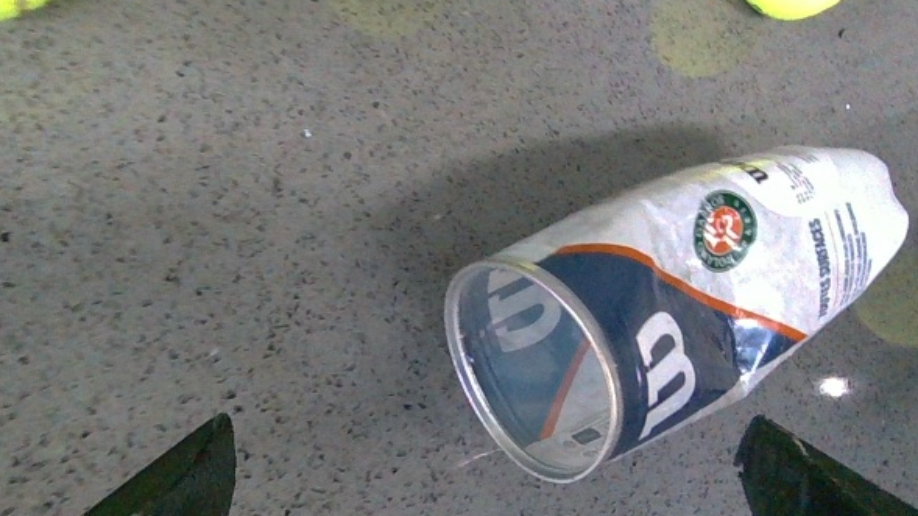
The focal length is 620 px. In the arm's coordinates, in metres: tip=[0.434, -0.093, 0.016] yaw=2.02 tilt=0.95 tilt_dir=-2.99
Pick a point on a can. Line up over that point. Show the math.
Can: pixel (639, 315)
Spot straight below the gripper: (315, 493)
Error right in the image ≈ 0.076 m
Error up in the image ≈ 0.049 m
Image right, in the arm's axes = (cos(yaw), sin(yaw)) = (cos(2.02), sin(2.02)) = (-0.434, 0.901)
Image up, in the arm's axes = (-sin(yaw), cos(yaw)) = (-0.901, -0.434)
Move = error right × image right + error up × image up = 0.076 × (-0.434, 0.901) + 0.049 × (-0.901, -0.434) = (-0.077, 0.047) m
Goal = tip + move = (0.434, -0.093) + (-0.077, 0.047) = (0.357, -0.046) m
Distance to move = √((-0.077)² + 0.047²) = 0.090 m
Lined up to begin with (within 0.02 m)? 0.090 ≥ 0.02, so no
